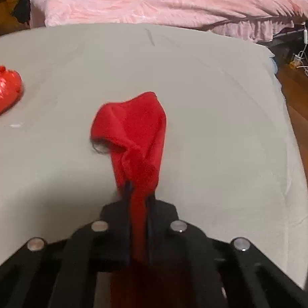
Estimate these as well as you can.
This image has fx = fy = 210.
- camera-to-grey sheet near (203,105) distance: 18.0 centimetres
- camera-to-red cloth near (133,126) distance: 15.3 centimetres
- camera-to-surface at (291,198) distance: 12.6 centimetres
- camera-to-surface at (7,82) distance: 16.4 centimetres
- camera-to-surface at (122,227) distance: 8.3 centimetres
- camera-to-surface at (94,107) distance: 17.8 centimetres
- farther one between the surface at (30,159) and the surface at (177,245): The surface at (30,159)
- the red cloth near (133,126) to the grey sheet near (203,105) straight line: 7.1 centimetres
